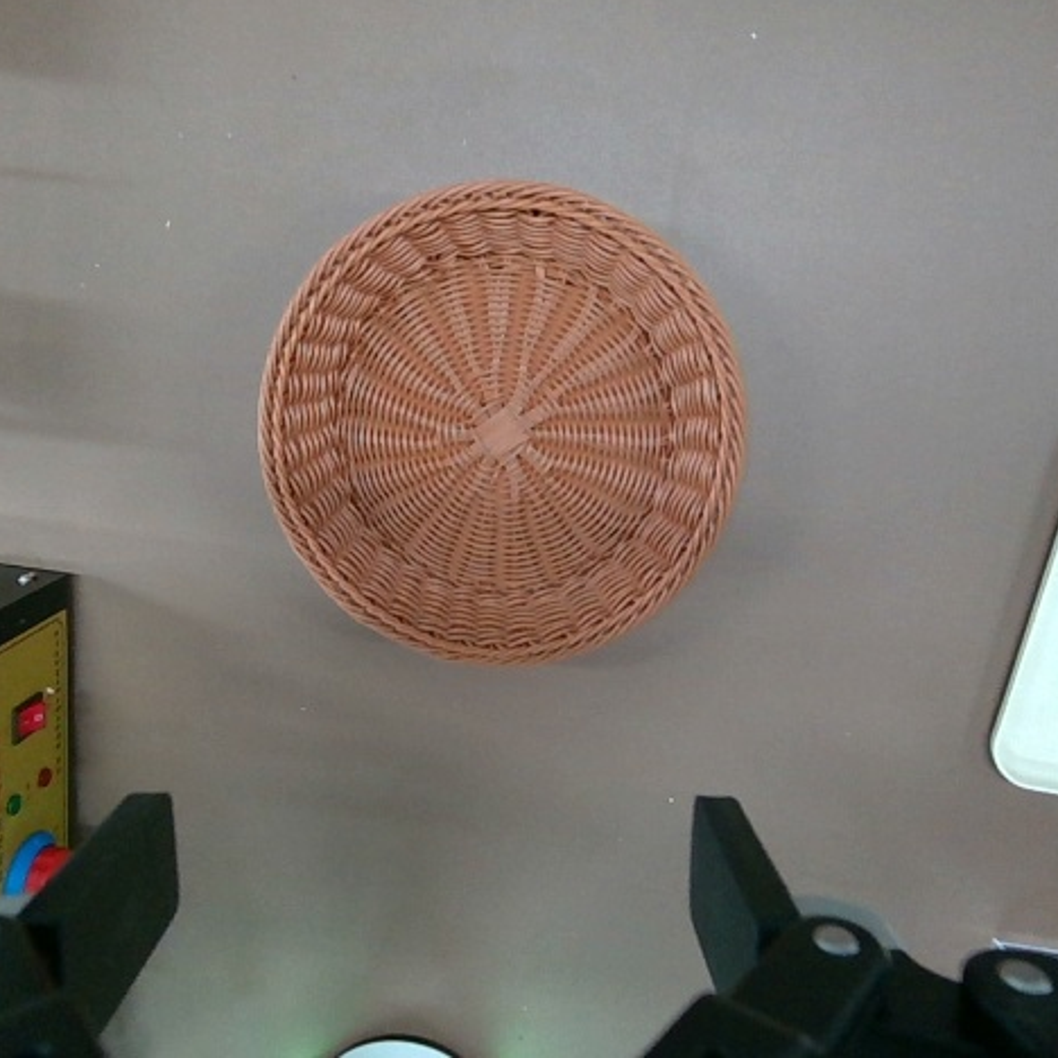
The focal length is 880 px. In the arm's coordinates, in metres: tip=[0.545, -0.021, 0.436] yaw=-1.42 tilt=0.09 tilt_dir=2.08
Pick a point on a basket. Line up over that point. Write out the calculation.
Basket: at (500, 426)
Spot straight below the gripper: (536, 481)
Gap right in the picture ≈ -0.023 m
Gap up in the picture ≈ 0.036 m
Picture right, in the arm's axes = (cos(yaw), sin(yaw)) = (cos(-1.42), sin(-1.42)) = (0.150, -0.989)
Picture up, in the arm's axes = (-sin(yaw), cos(yaw)) = (0.989, 0.150)
Move = gap right × picture right + gap up × picture up = -0.023 × (0.150, -0.989) + 0.036 × (0.989, 0.150) = (0.032, 0.028) m
Target = tip + move = (0.545, -0.021) + (0.032, 0.028) = (0.577, 0.007) m
Distance to move = √(0.032² + 0.028²) = 0.043 m
Lined up before the move (within 0.02 m)? 0.043 ≥ 0.02, so no
